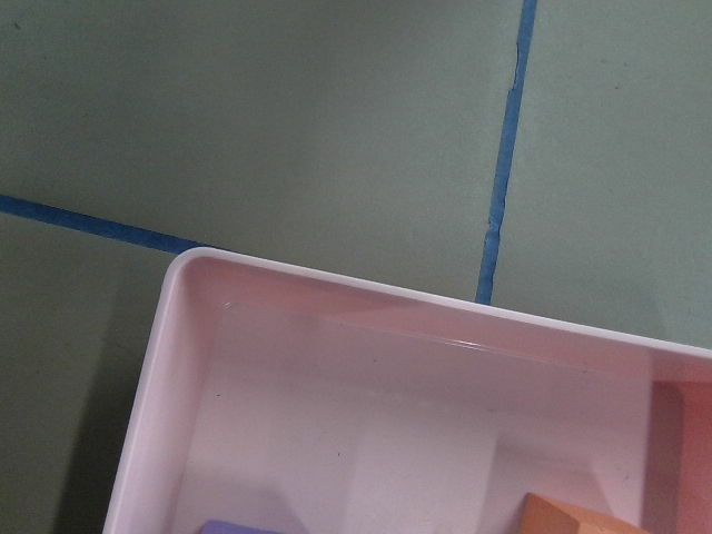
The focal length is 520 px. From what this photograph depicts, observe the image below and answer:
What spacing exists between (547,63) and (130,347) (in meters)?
0.339

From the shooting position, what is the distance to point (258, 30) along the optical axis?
346 mm

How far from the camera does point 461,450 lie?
31.7cm

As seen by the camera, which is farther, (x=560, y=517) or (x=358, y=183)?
(x=358, y=183)

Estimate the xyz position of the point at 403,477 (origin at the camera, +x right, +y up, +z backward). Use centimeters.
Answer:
(2.8, -12.4, -30.9)

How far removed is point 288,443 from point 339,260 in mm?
114

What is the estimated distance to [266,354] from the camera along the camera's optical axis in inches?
12.22

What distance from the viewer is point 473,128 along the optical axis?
356mm

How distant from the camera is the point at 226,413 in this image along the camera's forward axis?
11.90 inches

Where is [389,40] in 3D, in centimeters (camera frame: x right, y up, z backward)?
(2.3, 15.9, -35.8)

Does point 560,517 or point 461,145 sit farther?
point 461,145

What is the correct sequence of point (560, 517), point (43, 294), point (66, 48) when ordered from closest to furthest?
1. point (560, 517)
2. point (43, 294)
3. point (66, 48)

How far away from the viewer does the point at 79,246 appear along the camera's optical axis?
1.010ft

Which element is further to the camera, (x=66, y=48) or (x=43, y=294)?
(x=66, y=48)

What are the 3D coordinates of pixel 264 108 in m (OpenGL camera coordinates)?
(-0.060, 0.105, -0.338)

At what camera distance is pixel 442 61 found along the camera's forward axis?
36.1 centimetres

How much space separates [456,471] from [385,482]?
4.4 cm

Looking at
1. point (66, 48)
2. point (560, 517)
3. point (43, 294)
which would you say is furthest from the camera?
point (66, 48)

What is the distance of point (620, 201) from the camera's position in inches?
14.25

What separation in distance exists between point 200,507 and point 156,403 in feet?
0.345

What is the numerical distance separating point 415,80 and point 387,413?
0.729 feet

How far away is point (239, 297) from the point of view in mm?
303

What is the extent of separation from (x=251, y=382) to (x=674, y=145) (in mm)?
340
